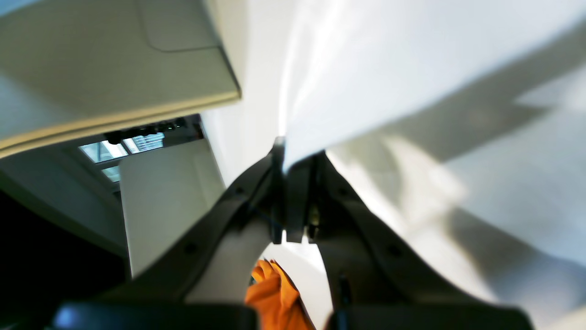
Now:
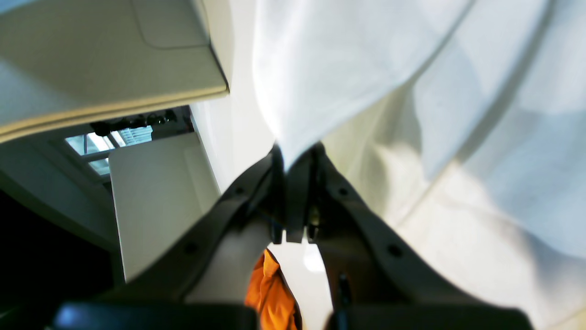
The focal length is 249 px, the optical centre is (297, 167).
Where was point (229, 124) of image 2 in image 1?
[241, 133]
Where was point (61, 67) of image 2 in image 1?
[56, 75]
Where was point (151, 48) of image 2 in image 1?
[155, 52]
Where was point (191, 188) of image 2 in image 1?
[201, 196]
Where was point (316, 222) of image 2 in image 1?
on the gripper
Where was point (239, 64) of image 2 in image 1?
[254, 66]
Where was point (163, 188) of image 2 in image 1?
[173, 197]
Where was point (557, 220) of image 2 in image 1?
out of view
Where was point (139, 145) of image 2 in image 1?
[150, 152]
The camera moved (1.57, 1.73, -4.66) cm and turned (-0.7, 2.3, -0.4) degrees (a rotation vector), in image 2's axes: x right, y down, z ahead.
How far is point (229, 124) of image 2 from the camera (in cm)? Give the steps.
Match in image 1: (241, 133)
Lens distortion: small
Without the rotation = (241, 133) rotated by (0.7, -2.3, 0.4) degrees = (231, 129)
Shift in y = 129 − 124 = 5 px, too small to triangulate
Depth by eye ≈ 45.2 cm
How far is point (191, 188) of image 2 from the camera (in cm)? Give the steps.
Match in image 1: (201, 196)
Lens distortion: small
Without the rotation = (201, 196) rotated by (0.7, -2.3, 0.4) degrees = (189, 193)
Shift in y = 193 − 188 = 5 px, too small to triangulate
Depth by eye ≈ 100.3 cm
